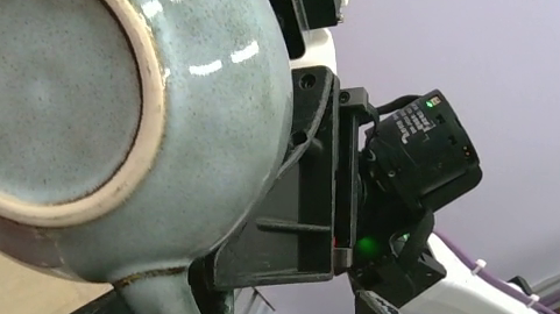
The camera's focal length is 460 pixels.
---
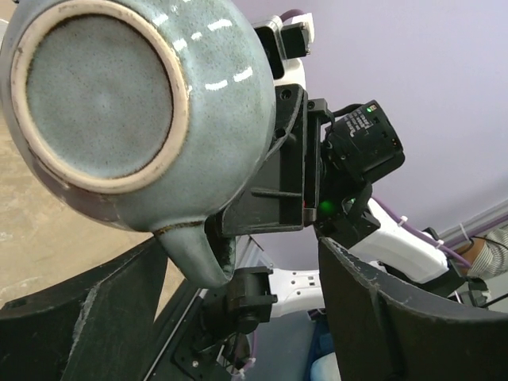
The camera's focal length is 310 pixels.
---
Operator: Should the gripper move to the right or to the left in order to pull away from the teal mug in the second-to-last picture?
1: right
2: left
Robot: 1
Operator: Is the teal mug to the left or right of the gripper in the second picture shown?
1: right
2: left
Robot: 2
